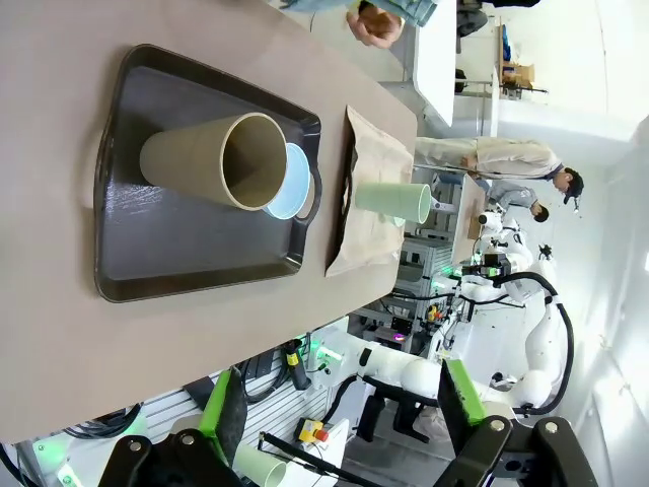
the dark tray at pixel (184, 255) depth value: 46.5 cm
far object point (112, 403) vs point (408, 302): point (408, 302)
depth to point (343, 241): 78.8 cm
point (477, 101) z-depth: 343.8 cm
